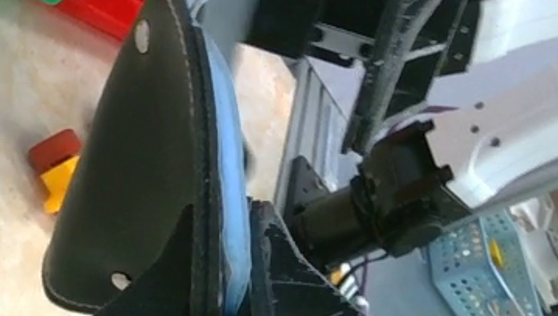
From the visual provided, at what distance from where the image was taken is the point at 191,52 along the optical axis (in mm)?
121

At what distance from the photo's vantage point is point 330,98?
882 mm

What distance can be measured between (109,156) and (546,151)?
0.416 m

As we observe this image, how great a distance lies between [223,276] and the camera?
96mm

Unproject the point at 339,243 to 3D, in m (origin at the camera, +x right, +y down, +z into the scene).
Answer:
(0.051, 0.073, 0.586)

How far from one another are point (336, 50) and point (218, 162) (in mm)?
174

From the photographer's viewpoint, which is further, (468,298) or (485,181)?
(468,298)

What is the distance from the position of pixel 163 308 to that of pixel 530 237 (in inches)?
62.30

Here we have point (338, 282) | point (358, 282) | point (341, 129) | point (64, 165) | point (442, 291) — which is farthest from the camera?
point (442, 291)

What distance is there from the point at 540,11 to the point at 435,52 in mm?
162

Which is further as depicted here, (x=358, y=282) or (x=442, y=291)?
(x=442, y=291)

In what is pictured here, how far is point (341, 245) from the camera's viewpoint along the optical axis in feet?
1.922

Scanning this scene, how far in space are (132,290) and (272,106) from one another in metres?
0.617

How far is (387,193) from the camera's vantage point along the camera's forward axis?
1.806 ft

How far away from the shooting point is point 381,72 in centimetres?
19.8

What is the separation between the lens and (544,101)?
0.499 metres

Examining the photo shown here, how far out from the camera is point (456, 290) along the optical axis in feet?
3.009

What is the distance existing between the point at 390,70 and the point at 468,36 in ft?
0.651

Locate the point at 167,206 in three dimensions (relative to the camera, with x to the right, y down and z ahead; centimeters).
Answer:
(-2.6, 1.1, 15.2)

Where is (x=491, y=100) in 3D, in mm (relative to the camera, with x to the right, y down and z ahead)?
(162, -45, 526)

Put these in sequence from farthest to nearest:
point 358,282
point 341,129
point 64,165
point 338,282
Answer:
point 341,129
point 358,282
point 338,282
point 64,165

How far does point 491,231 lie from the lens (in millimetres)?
1176
